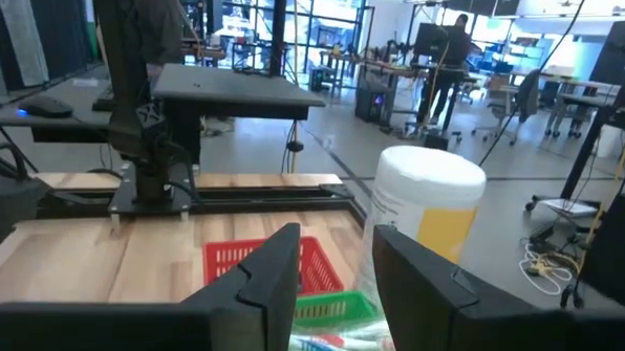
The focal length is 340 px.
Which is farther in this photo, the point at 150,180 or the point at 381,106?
the point at 381,106

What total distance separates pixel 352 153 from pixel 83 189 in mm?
3213

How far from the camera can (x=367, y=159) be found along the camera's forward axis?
11.661ft

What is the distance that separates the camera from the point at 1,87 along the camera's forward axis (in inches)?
160.08

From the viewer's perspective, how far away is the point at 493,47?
4803 millimetres

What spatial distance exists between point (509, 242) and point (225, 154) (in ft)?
7.980

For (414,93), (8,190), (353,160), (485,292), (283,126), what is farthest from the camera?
(414,93)

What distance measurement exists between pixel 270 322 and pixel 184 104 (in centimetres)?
87.4

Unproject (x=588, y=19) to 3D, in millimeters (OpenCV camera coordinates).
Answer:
(3429, -1938, 4214)

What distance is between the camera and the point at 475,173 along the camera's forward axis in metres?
0.331

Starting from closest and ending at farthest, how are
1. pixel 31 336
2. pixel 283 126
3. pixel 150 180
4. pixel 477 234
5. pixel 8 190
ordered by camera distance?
pixel 31 336 < pixel 8 190 < pixel 150 180 < pixel 477 234 < pixel 283 126

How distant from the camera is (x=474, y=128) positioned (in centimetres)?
486.6

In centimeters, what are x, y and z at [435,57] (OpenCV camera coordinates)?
(151.2, -145.3, 417.4)

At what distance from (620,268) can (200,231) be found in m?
2.253

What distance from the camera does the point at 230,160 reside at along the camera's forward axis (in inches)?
121.45

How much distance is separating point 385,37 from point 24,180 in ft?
17.484

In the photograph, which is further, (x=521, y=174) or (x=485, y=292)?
(x=521, y=174)

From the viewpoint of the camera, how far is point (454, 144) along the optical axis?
4376 mm

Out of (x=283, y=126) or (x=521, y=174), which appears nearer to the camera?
(x=521, y=174)

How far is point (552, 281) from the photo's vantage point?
76.82 inches

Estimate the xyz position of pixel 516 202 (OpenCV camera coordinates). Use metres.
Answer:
(1.791, 0.239, 2.974)

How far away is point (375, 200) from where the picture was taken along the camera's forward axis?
0.352 m

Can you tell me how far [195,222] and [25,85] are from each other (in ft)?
17.149
